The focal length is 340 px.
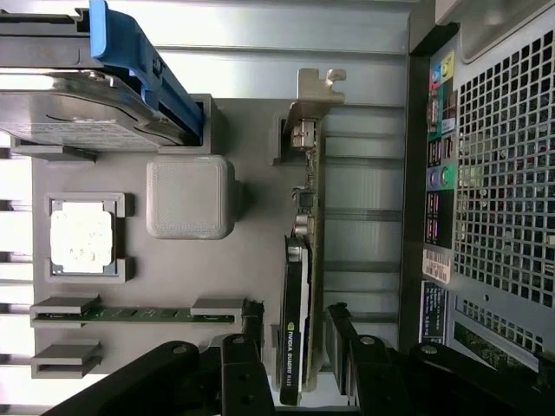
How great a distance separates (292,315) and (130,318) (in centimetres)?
12.5

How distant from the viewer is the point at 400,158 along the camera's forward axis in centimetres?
26.1

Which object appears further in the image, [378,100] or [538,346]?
[378,100]

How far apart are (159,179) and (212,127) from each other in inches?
4.59

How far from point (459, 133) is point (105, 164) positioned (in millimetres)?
244

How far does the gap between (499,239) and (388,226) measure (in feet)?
0.33

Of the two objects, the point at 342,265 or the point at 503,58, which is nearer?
the point at 503,58

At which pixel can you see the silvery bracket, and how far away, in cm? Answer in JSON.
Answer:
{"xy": [311, 98], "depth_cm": 13.5}

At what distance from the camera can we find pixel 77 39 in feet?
0.34

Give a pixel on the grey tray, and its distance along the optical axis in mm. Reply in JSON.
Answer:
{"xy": [251, 173], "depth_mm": 259}

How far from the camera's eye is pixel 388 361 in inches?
3.61

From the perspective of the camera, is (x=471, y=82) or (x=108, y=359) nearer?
(x=471, y=82)

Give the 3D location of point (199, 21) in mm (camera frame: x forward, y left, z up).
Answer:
(258, 59, 146)

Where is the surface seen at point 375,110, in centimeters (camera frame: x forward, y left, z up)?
(26.1, -7.5, 7.8)

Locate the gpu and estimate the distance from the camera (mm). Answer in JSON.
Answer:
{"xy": [296, 294], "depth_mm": 181}

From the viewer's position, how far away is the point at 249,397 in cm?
7.7

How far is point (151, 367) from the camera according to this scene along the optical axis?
0.292ft

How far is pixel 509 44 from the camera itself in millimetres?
160

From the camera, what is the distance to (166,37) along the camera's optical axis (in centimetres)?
25.8

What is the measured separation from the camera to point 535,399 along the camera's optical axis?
7.7cm
